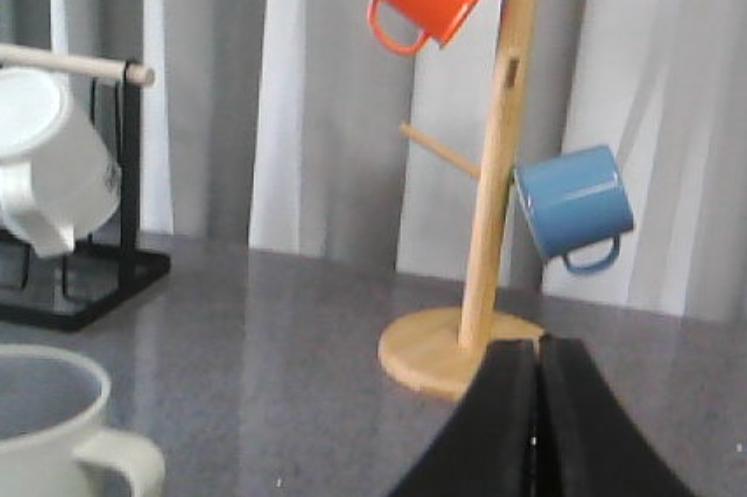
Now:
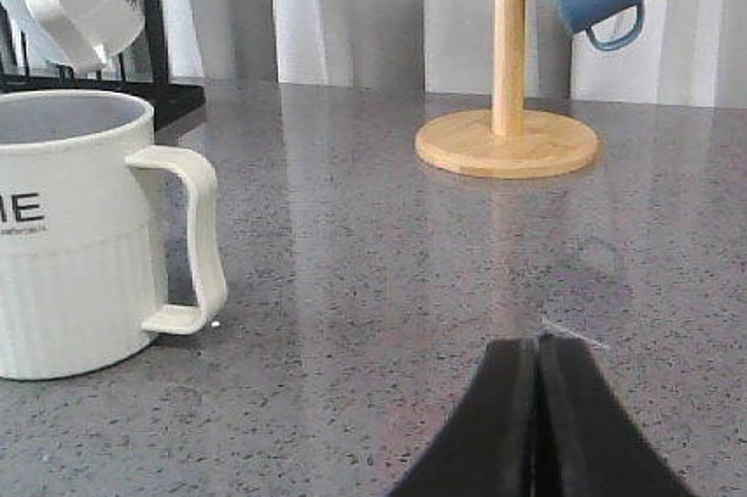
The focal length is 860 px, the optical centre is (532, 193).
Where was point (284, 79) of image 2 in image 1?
[254, 244]
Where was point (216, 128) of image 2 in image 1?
[177, 307]
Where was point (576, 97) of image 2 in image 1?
[547, 292]
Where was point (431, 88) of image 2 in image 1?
[402, 266]
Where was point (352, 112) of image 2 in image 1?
[318, 296]
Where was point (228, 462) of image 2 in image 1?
out of view
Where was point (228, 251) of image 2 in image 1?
[169, 490]
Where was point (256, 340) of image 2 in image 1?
out of view
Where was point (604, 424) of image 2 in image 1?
on the gripper
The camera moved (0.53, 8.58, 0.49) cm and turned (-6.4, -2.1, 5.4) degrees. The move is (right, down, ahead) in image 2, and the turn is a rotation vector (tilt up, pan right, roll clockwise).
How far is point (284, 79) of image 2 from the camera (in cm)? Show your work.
In image 1: (254, 244)
Lens distortion: small
With the camera's turn undone = (254, 244) rotated by (6.4, 2.1, -5.4) degrees = (290, 172)
Parallax in y = 172 − 79 = 93 px
Pixels from centre = 172 − 193 = -21 px
Depth = (focal length × move down − pixels from centre × move ahead) / parallax = (860 × 8.58 − (-21) × 0.49) / 93 = (7378.8 − (-10.29)) / 93 = 7389.09 / 93 = 79.5 cm
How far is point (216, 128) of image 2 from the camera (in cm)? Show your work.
In image 1: (177, 307)
Lens distortion: small
With the camera's turn undone = (177, 307) rotated by (6.4, 2.1, -5.4) degrees = (224, 240)
Parallax in y = 240 − 128 = 112 px
Pixels from centre = 240 − 193 = 47 px
Depth = (focal length × move down − pixels from centre × move ahead) / parallax = (860 × 8.58 − 47 × 0.49) / 112 = (7378.8 − 23.03) / 112 = 7355.77 / 112 = 65.7 cm
